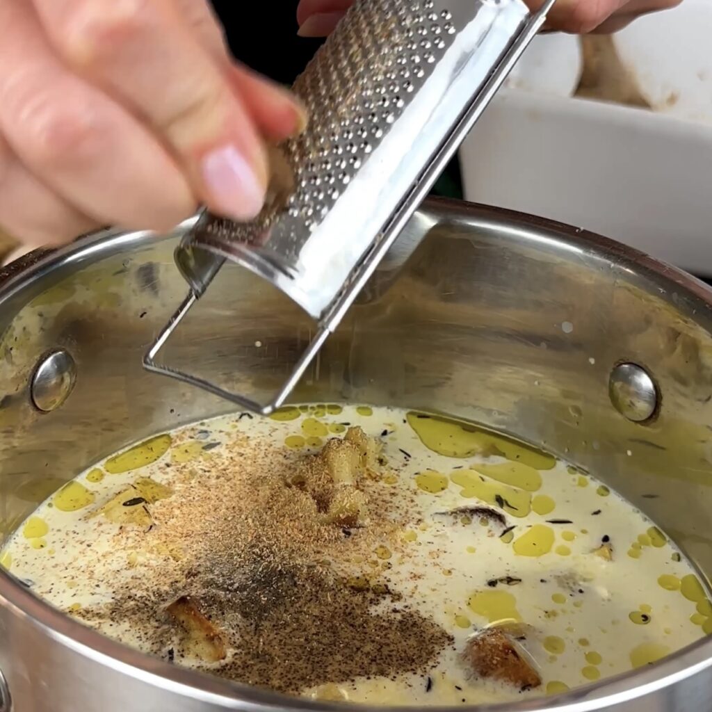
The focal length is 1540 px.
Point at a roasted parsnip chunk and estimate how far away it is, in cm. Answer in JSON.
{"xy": [500, 658], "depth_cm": 28.9}
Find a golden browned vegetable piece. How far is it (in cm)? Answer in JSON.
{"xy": [338, 478], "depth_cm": 33.1}
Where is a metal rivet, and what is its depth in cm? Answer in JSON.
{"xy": [53, 380], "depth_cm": 32.6}
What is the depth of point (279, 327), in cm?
35.6
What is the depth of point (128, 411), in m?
0.348
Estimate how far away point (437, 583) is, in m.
0.313
